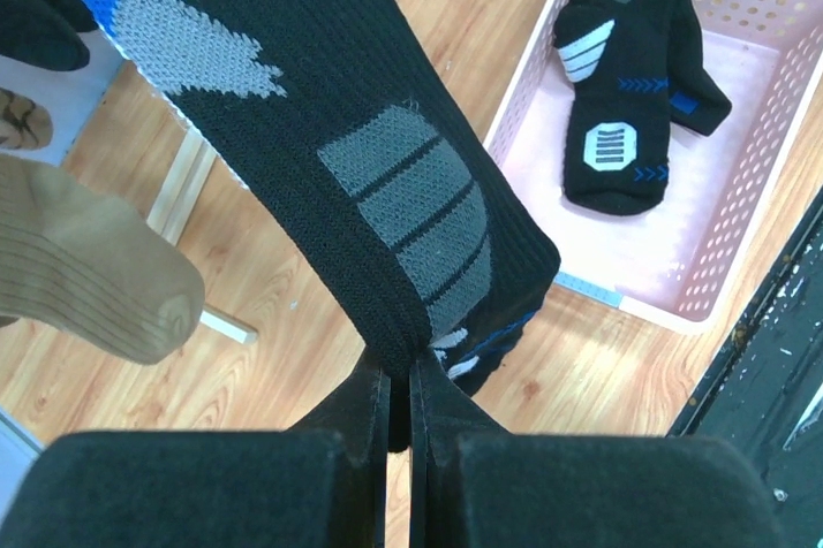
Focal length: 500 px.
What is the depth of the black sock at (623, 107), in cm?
42.3
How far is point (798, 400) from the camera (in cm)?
41.0
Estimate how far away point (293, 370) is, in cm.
50.1
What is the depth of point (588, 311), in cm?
45.3
